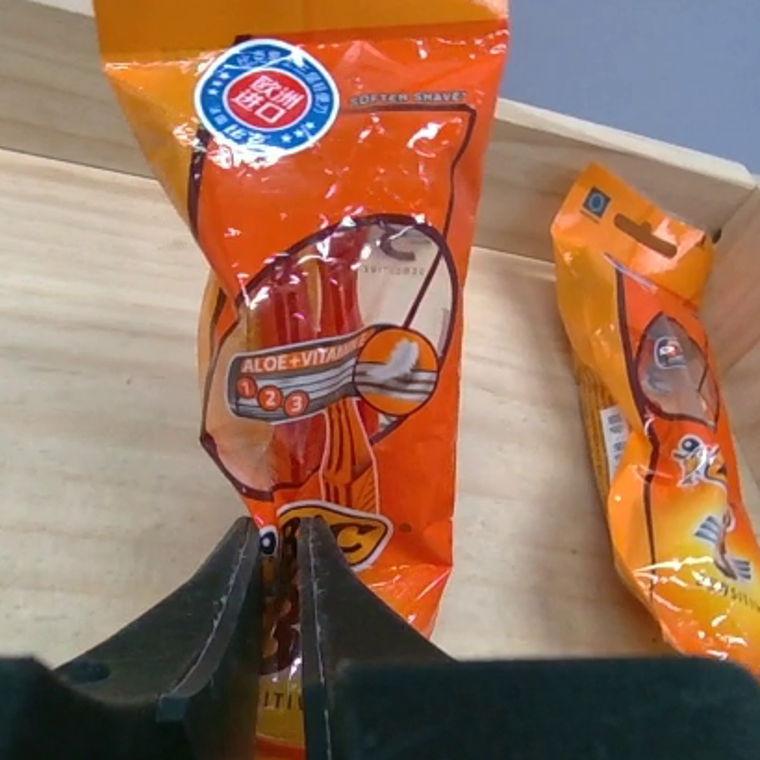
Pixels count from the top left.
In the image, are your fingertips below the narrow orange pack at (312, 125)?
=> Yes.
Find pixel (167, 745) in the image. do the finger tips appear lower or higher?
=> In the image, the finger tips appear higher than pixel (167, 745).
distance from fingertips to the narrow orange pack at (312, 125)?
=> Around 7.8 cm to the narrow orange pack at (312, 125).
